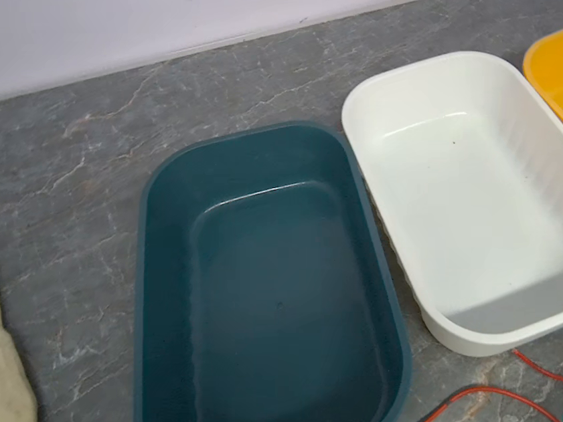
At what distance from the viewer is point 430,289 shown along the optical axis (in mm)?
340

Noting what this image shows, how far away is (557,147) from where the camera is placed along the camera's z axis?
32.6cm

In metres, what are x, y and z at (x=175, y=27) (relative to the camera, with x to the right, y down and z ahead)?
(-0.119, -0.206, 0.582)

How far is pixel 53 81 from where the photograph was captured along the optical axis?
0.59 metres

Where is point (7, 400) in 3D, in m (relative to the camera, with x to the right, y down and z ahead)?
(-0.186, 0.125, 0.364)

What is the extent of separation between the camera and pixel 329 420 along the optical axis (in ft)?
1.01

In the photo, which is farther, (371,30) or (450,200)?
(371,30)

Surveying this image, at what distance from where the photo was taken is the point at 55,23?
1.843ft

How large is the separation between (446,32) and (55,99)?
45.0cm

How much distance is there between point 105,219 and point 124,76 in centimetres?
19.0

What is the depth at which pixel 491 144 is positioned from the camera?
0.40 m

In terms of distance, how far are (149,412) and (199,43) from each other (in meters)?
0.42

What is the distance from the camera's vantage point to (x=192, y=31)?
0.58 metres

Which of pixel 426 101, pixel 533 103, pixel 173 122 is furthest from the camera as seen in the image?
pixel 173 122

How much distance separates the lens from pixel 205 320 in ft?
1.21

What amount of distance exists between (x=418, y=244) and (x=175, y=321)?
19.6 cm

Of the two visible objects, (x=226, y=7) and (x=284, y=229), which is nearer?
(x=284, y=229)

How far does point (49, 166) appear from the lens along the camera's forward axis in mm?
508

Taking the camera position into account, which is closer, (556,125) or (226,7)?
(556,125)

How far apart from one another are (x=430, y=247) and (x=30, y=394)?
313 mm

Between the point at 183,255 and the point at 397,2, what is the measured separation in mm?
401

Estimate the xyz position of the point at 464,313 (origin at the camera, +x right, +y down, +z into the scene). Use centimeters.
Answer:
(14.2, 7.3, 32.4)

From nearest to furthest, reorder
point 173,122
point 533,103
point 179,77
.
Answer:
point 533,103, point 173,122, point 179,77
